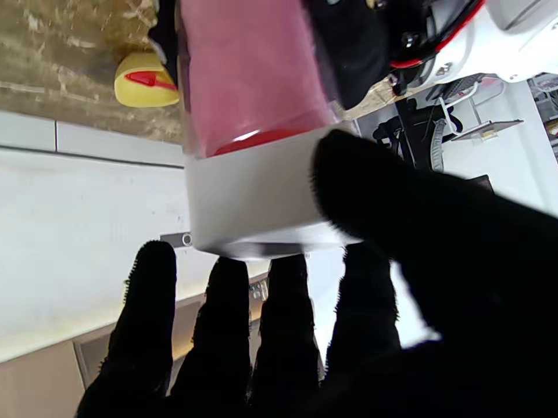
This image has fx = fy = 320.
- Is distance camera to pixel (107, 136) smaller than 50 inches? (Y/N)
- Y
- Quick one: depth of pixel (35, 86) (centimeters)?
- 42.0 centimeters from the camera.
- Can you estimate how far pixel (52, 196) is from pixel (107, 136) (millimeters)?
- 151 millimeters
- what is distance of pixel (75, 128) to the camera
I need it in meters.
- Roughly 0.573 meters.
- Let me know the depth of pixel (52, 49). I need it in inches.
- It's 14.4 inches away.
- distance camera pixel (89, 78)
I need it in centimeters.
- About 43.0 centimeters from the camera.
